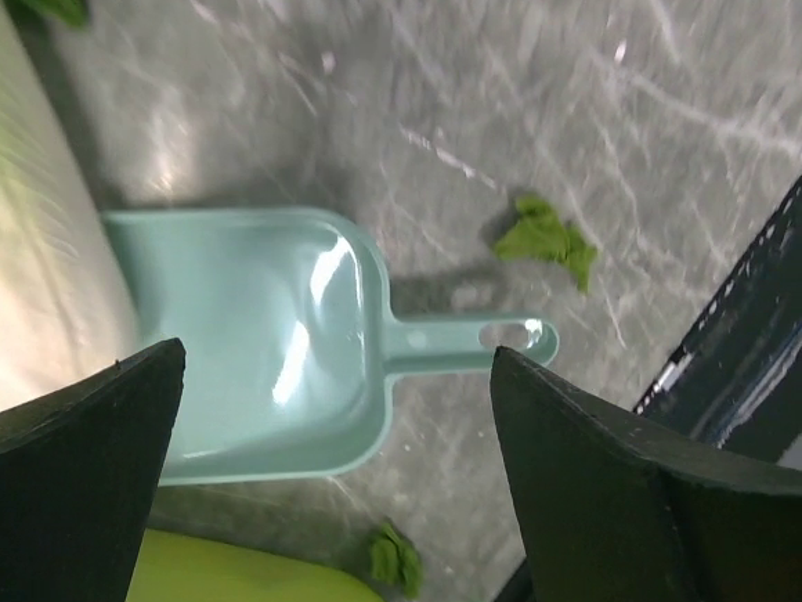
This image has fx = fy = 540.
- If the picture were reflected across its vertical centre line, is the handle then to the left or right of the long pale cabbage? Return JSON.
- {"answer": "left"}
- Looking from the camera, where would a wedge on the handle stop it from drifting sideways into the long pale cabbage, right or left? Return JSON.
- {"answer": "left"}
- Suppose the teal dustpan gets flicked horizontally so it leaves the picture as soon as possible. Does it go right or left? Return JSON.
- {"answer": "left"}
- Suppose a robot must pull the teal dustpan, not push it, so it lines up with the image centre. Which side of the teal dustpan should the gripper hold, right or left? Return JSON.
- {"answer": "right"}
